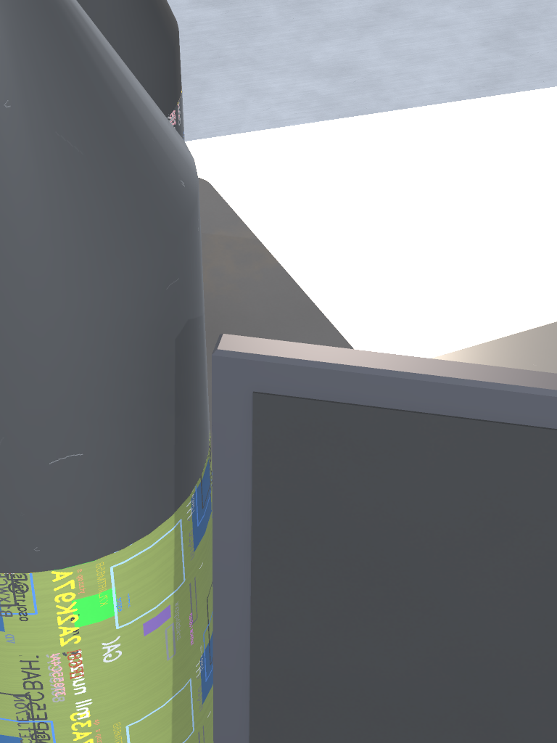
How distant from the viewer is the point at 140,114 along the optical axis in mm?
405

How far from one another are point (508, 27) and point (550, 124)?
127.3 centimetres

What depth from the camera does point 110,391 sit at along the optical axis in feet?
1.355

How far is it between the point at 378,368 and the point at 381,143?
0.451 m

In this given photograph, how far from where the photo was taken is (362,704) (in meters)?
0.448

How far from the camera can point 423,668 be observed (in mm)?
438

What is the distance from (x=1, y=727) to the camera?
1.578 ft

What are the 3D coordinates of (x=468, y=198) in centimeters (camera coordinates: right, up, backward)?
(8.0, 7.3, -80.4)

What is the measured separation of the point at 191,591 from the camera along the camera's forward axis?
0.480 meters

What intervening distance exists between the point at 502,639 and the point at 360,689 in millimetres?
38

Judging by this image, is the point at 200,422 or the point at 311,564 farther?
the point at 200,422

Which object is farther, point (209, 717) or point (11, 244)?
point (209, 717)

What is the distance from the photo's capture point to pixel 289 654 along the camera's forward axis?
0.443 m

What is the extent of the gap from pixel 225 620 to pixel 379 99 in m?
1.581

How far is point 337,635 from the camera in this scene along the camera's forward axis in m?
0.437

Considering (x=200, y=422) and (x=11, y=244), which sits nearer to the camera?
(x=11, y=244)

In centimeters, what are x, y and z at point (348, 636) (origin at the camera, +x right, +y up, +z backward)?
(1.6, -6.1, -43.7)

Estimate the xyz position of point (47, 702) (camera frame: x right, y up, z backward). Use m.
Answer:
(-0.057, -0.082, -0.472)

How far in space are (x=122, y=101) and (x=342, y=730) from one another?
0.522 ft

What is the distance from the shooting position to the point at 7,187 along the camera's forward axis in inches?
15.09

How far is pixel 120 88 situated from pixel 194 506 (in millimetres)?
113

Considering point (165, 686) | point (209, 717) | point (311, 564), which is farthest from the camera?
point (209, 717)

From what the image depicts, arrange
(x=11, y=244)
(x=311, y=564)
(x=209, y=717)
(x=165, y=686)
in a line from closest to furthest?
(x=11, y=244) → (x=311, y=564) → (x=165, y=686) → (x=209, y=717)
